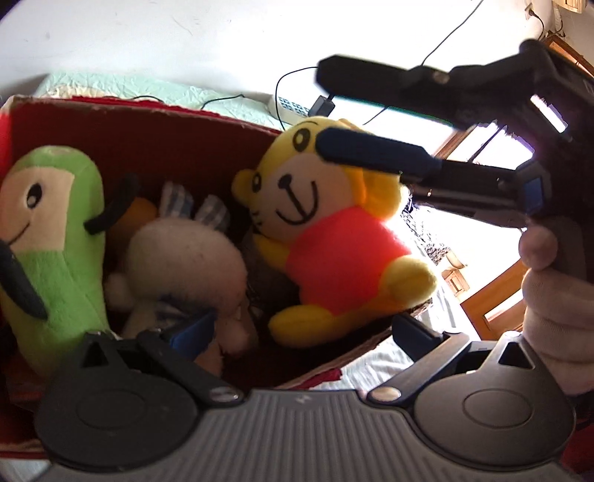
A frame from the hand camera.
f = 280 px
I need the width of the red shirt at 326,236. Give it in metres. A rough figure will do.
The estimated width of the red shirt at 326,236 is 0.08 metres.
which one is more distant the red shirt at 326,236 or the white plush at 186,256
In terms of distance to the camera, between the red shirt at 326,236 and the white plush at 186,256 the larger belongs to the red shirt.
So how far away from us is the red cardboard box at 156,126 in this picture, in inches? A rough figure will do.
The red cardboard box at 156,126 is at a depth of 6 inches.
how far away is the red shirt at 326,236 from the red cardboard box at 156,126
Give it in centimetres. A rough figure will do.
distance from the red cardboard box at 156,126 to the red shirt at 326,236 is roughly 14 centimetres
